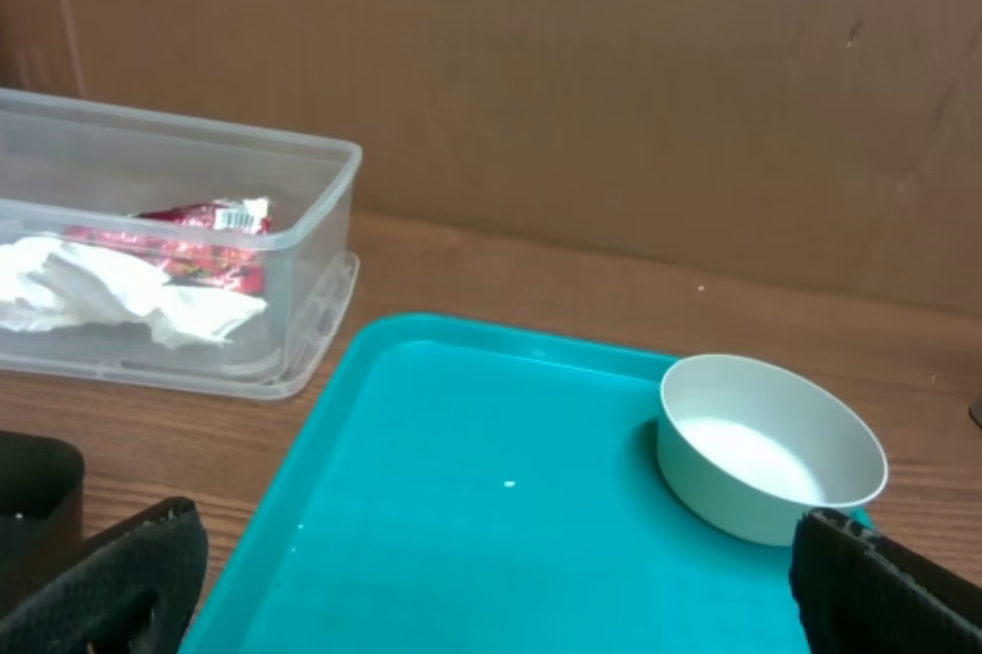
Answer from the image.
Using clock directions with 12 straight ahead, is the red snack wrapper nearer 9 o'clock or 3 o'clock for someone in front of the camera facing it? Format: JSON
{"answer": "3 o'clock"}

Would it be wrong to say the gripper is to the right of the red snack wrapper in the wrist camera image? Format: JSON
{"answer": "no"}

